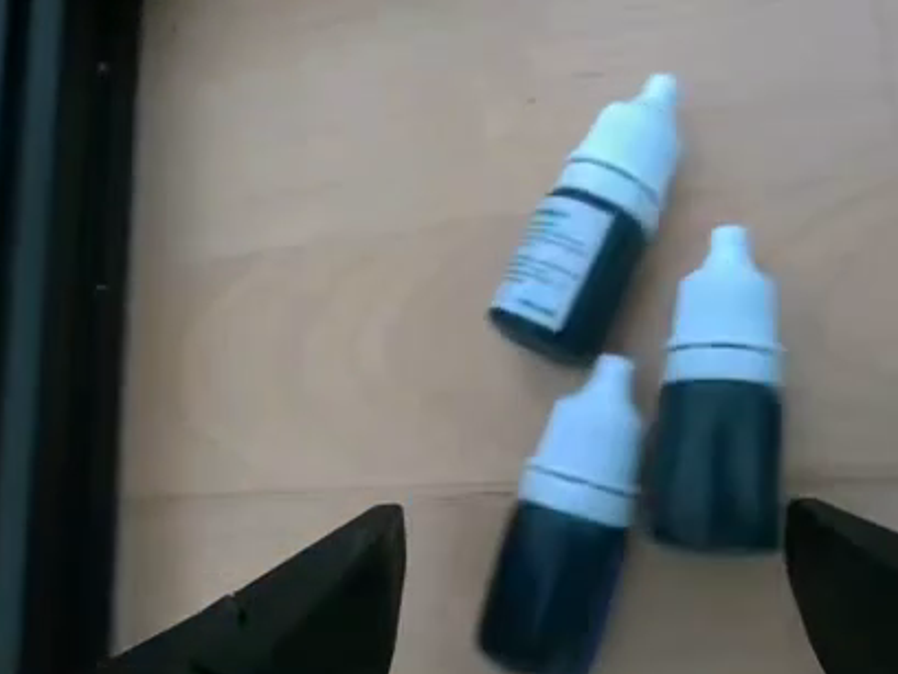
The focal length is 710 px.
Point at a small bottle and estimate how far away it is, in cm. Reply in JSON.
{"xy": [574, 512], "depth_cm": 10.4}
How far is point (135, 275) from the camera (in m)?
0.141
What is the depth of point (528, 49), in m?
0.121
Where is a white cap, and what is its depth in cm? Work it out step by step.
Pixel: (585, 464)
Endpoints: (572, 515), (617, 357)
Apparent span = sqrt((617 - 572)**2 + (515 - 357)**2) = 164 px
Real span ~ 2.5 cm
Distance from the camera = focal length * real span / apparent span = 710 * 2.5 / 164 = 10.8 cm
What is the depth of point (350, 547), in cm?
8.9
